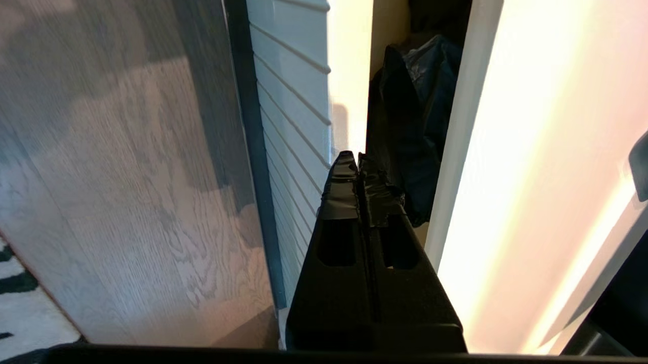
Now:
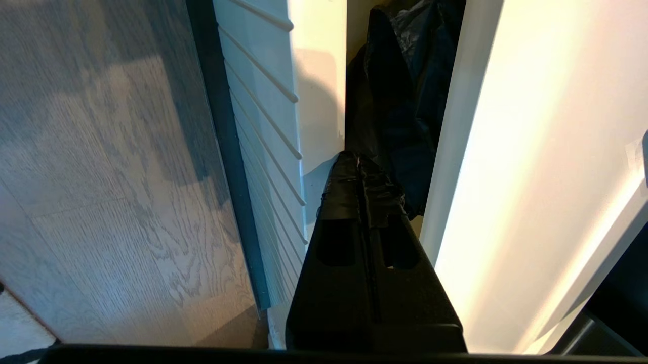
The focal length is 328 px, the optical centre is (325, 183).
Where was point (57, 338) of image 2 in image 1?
[82, 335]
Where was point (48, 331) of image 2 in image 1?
[74, 327]
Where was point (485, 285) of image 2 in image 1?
[487, 288]
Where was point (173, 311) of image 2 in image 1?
[190, 312]
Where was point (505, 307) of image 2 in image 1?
[507, 311]
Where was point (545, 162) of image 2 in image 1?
[538, 177]
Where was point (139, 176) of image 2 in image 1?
[166, 182]
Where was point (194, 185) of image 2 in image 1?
[214, 192]
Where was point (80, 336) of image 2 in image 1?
[103, 333]
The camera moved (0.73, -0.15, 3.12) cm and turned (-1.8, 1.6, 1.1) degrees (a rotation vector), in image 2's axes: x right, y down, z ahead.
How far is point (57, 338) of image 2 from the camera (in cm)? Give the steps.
Match in image 1: (82, 335)
Lens distortion: small
Corrected for the turn = (82, 335) rotated by (1.8, -1.6, -1.1) degrees = (74, 330)
Parallax in x = 74 - 57 = 17 px
Pixels from centre = 74 - 325 = -251 px
Depth = (focal length * move right - pixels from centre * move ahead) / parallax = (328 * 0.73 - (-251) * 3.12) / 17 = (239.44 - (-783.12)) / 17 = 1022.56 / 17 = 60.2 cm
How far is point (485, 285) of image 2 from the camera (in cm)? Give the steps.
Match in image 1: (487, 288)
Lens distortion: small
Corrected for the turn = (487, 288) rotated by (1.8, -1.6, -1.1) degrees = (476, 272)
Parallax in y = 272 - 285 = -13 px
Pixels from centre = 272 - 183 = 89 px
Depth = (focal length * move down - pixels from centre * move ahead) / parallax = (328 * (-0.15) - 89 * 3.12) / (-13) = (-49.2 - 277.68) / (-13) = -326.88 / (-13) = 25.1 cm
